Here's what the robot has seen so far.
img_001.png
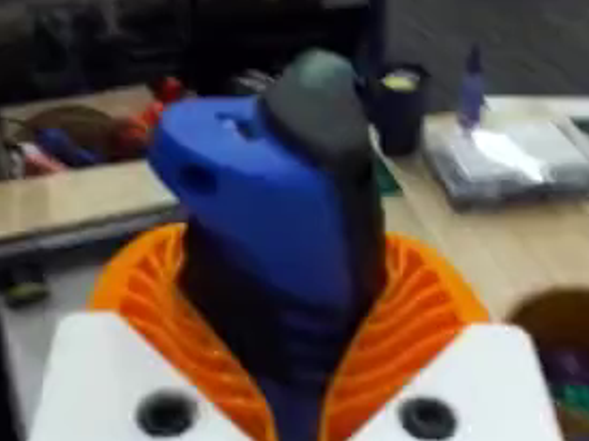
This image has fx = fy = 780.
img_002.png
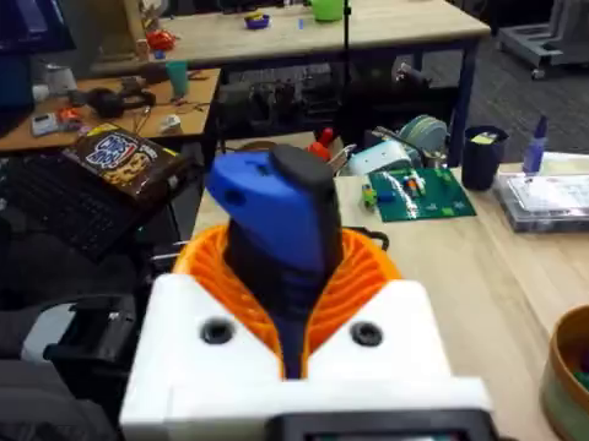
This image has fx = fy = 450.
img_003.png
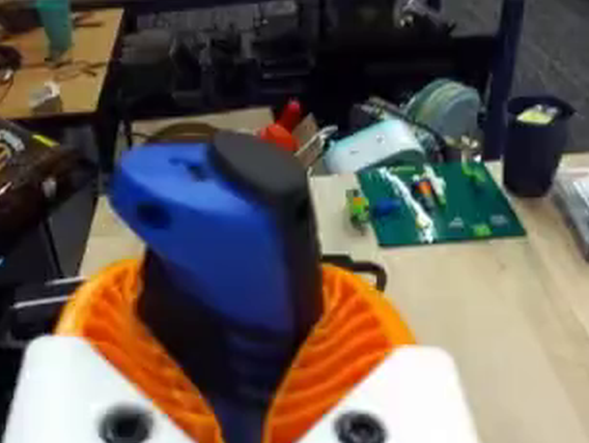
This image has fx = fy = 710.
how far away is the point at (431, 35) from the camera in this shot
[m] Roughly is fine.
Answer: about 2.4 m
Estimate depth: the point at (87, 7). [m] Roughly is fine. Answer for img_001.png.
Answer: about 2.9 m
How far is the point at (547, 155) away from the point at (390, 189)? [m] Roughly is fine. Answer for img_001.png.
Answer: about 0.2 m
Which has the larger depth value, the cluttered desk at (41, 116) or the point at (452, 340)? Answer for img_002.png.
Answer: the cluttered desk at (41, 116)
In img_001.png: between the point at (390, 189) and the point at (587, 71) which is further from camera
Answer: the point at (587, 71)
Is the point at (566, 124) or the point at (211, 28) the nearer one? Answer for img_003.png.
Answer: the point at (566, 124)
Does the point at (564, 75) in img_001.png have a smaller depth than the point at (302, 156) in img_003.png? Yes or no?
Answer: no
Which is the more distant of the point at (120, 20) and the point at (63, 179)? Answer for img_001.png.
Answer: the point at (120, 20)
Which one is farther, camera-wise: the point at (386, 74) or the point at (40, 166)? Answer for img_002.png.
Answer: the point at (386, 74)
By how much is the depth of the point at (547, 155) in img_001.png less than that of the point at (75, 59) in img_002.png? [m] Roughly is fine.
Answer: 1.0 m
